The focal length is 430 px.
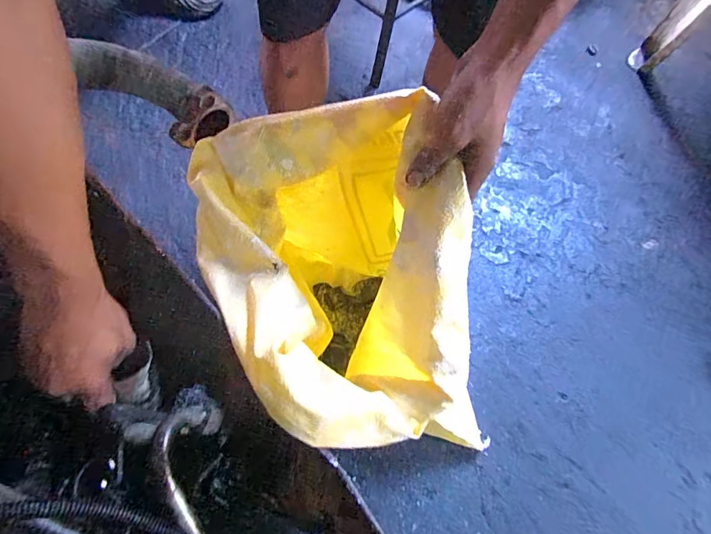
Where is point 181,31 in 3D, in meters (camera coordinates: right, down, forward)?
(-0.456, -0.617, 1.135)

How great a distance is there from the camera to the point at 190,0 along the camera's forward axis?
3.782 ft

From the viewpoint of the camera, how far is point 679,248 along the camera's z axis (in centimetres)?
96.5

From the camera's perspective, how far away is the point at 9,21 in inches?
9.10

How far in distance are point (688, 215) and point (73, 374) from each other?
1.216m

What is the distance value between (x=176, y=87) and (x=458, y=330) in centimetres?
41.4

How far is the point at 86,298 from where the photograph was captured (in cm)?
34.9

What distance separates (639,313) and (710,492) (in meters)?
0.344

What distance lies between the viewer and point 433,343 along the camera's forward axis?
1.278ft

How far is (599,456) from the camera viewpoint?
0.806 meters

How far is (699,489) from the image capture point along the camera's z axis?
791 millimetres

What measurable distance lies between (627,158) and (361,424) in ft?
3.420

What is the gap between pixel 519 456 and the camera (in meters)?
0.799

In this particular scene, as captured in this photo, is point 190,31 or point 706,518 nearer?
point 706,518

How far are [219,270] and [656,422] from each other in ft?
2.915

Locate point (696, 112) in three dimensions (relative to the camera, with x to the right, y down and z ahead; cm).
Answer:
(89.4, -40.4, 113.2)

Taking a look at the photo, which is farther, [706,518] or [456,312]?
[706,518]

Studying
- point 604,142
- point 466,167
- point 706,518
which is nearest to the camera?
point 466,167

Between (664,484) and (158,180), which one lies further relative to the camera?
(158,180)

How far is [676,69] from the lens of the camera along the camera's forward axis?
3.780 feet

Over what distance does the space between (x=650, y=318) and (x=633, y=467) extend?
31.2cm

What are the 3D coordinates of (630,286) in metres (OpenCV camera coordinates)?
(0.597, 0.042, 0.935)

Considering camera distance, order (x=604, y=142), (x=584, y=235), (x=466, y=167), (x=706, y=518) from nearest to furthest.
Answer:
(x=466, y=167) → (x=706, y=518) → (x=584, y=235) → (x=604, y=142)
